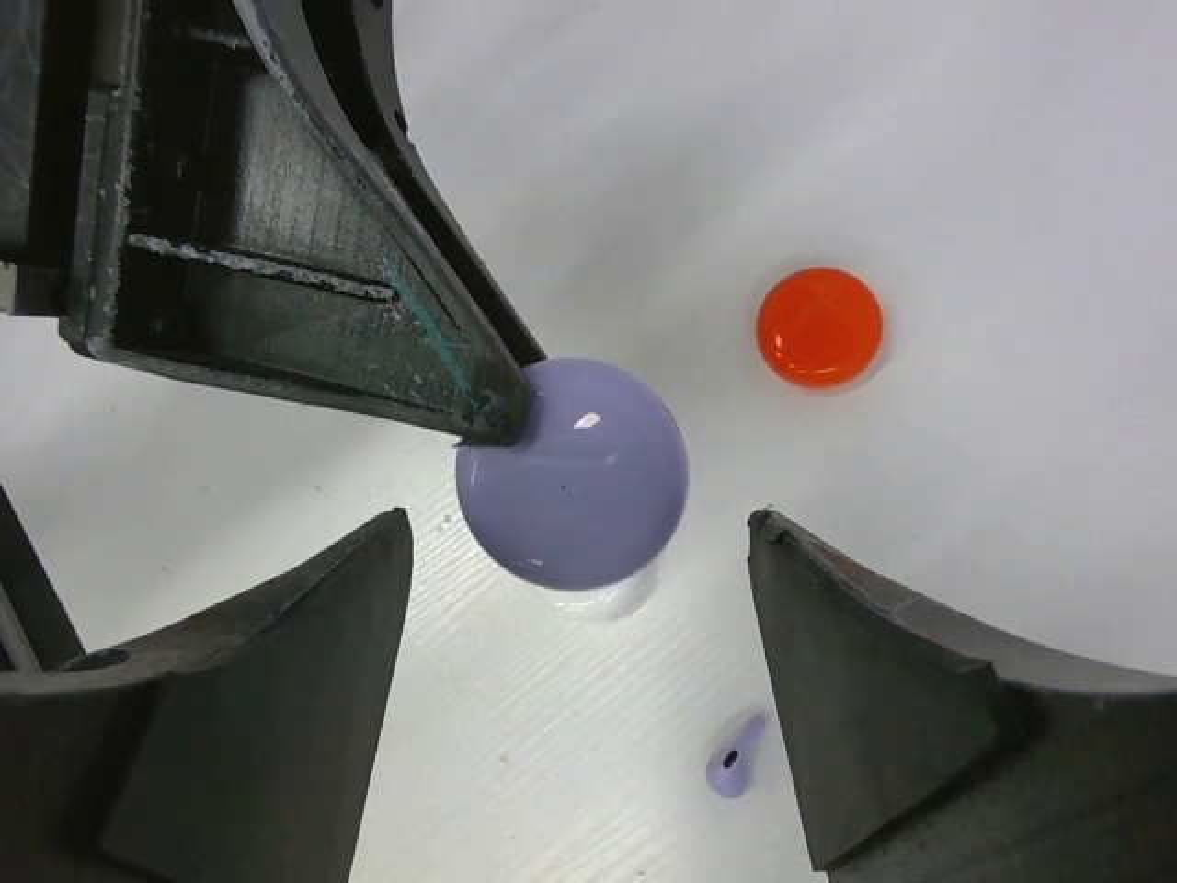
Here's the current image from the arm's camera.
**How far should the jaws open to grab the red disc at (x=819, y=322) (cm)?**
4.8 centimetres.

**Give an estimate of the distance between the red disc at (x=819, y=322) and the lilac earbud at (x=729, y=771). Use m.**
0.177 metres.

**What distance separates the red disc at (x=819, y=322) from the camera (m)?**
0.285 metres.

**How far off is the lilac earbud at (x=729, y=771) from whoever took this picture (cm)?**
27.0 centimetres.

